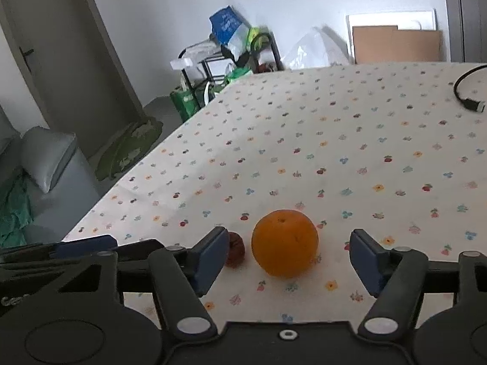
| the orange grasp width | 4 cm |
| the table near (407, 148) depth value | 26 cm |
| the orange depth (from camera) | 18 cm |
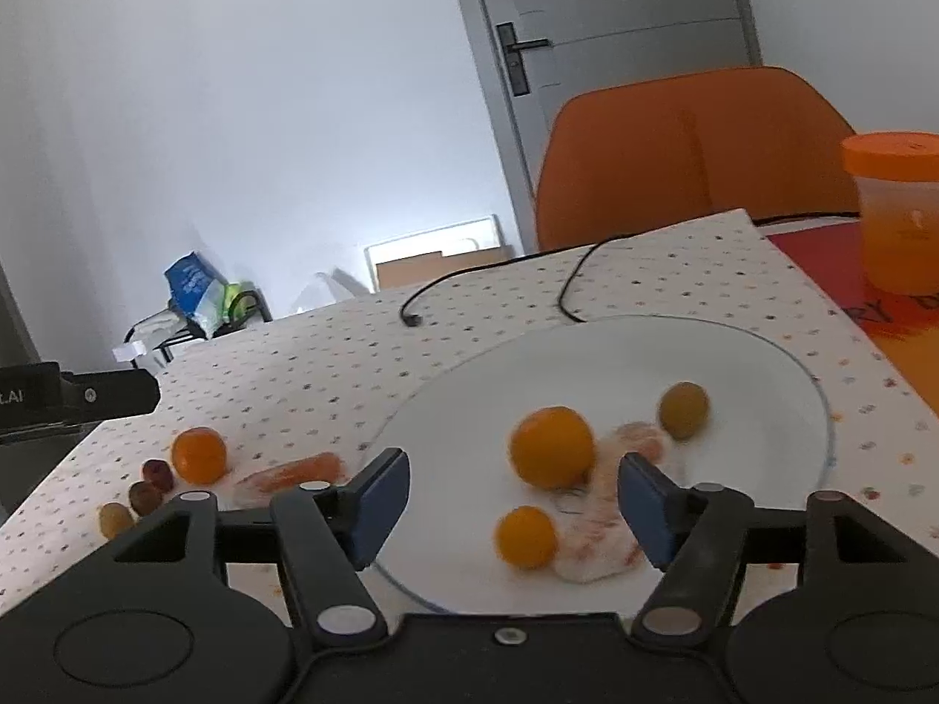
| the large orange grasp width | 4 cm |
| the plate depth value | 26 cm |
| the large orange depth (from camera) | 23 cm |
